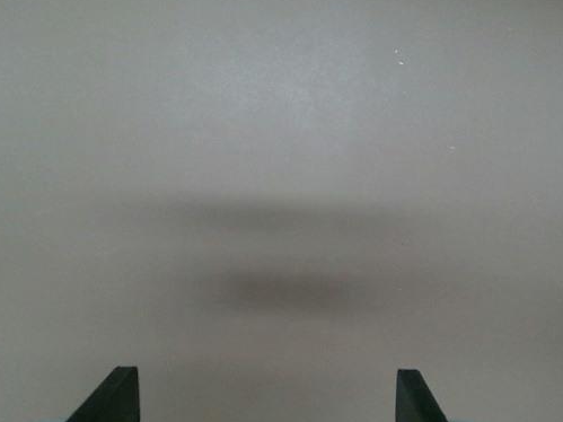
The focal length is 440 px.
Prompt: Tell me the distance between the camera and the spot at pixel (x=80, y=138).
Response: 451 mm

Prompt: Is the camera more than 550 mm away from the spot at pixel (x=364, y=91)? (yes/no)
Response: No

Prompt: What is the depth value of the spot at pixel (x=61, y=242)?
Response: 466 mm

Prompt: What distance is the spot at pixel (x=24, y=38) from the camera at?
Response: 439 mm

Prompt: How far off is the spot at pixel (x=498, y=157) from whoever took this picture?
Response: 444 mm

Prompt: What's the depth to the spot at pixel (x=405, y=243)?
Response: 461 mm

Prompt: distance camera the spot at pixel (x=500, y=217)
Response: 454 mm

